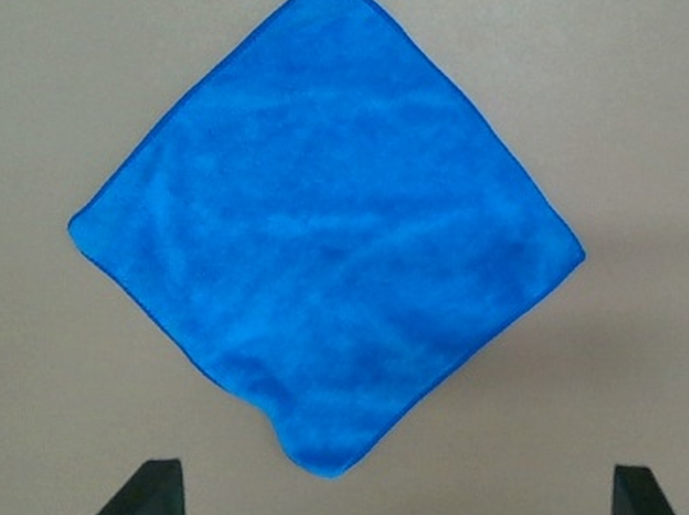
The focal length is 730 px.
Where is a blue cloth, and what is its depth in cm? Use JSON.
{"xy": [324, 222], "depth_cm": 55.1}
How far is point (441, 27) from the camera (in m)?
0.539
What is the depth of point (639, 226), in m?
0.556
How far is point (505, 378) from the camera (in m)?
0.570
